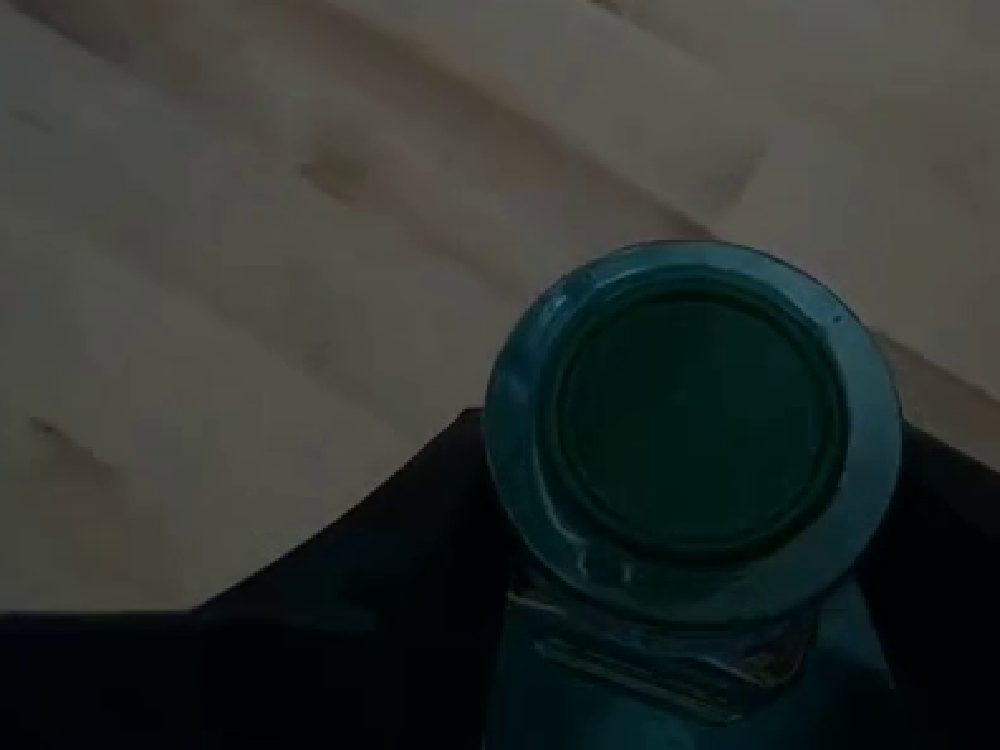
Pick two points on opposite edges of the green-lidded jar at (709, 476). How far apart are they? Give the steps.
True span ≈ 4.0 cm
Edges: (488, 391), (870, 538)
Span in pixels = sqrt((870 - 488)^2 + (538 - 391)^2) = 409 px
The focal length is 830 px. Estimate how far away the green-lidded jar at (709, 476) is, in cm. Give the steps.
Distance from the camera = focal length * true span / span in pixels = 830 * 4.0 / 409 = 8.1 cm
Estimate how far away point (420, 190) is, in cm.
23.7
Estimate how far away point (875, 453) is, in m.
0.08
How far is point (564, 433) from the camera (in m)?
0.08
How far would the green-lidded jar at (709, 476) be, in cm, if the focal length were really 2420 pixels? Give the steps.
Distance from the camera = focal length * true span / span in pixels = 2420 * 4.0 / 409 = 23.7 cm
